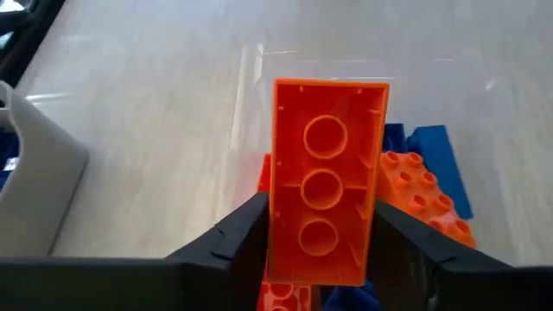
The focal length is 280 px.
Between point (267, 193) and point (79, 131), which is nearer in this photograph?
point (267, 193)

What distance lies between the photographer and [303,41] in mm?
288

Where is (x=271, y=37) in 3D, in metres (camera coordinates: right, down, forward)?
(-0.008, -0.129, 0.297)

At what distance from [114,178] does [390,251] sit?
0.250 m

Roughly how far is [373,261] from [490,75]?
0.804ft

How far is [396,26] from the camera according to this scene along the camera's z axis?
0.281 meters

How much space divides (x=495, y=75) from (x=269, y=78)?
202mm

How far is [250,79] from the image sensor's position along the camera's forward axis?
0.277 metres

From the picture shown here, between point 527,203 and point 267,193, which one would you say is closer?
point 267,193

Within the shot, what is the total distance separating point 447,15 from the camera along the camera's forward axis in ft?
0.910

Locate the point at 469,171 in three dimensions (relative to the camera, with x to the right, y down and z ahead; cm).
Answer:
(14.5, 1.0, 21.0)

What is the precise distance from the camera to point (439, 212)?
0.143m

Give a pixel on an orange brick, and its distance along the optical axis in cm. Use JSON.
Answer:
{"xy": [326, 205], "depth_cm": 8.5}

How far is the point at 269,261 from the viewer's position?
90 millimetres

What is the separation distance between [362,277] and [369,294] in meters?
0.054

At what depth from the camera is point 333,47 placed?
28.0 centimetres

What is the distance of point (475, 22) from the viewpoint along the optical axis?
269mm

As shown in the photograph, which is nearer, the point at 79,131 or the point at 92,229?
the point at 92,229
